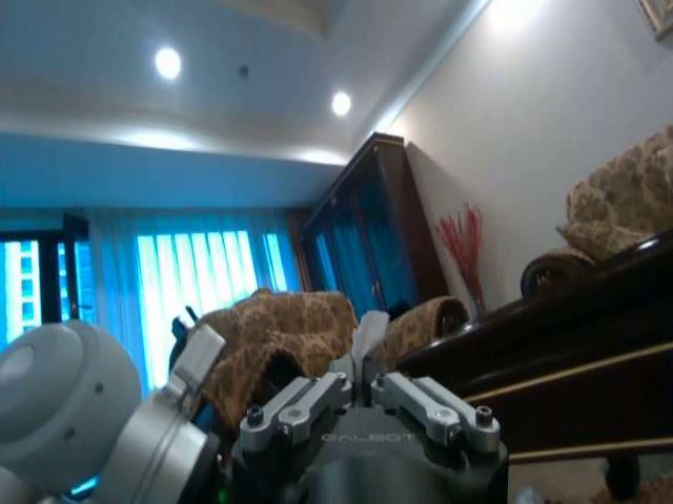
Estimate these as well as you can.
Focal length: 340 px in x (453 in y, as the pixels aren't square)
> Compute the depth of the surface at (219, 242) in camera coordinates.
3.85 metres
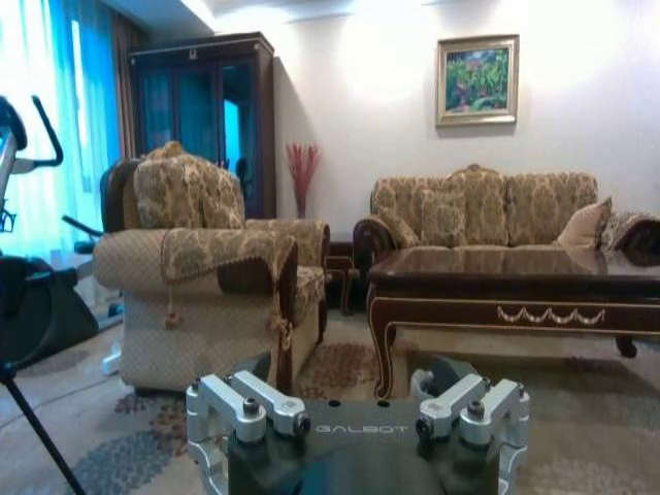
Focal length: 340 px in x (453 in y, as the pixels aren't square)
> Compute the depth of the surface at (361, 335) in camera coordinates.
2.53 metres
